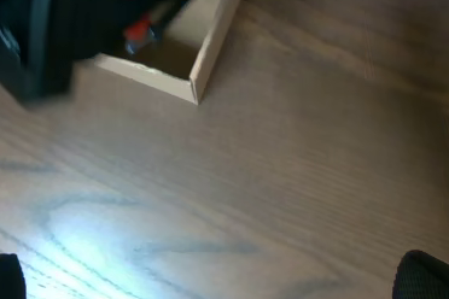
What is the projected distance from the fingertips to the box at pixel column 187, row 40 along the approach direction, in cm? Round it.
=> 30 cm
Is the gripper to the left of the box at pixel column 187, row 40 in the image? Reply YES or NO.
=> NO
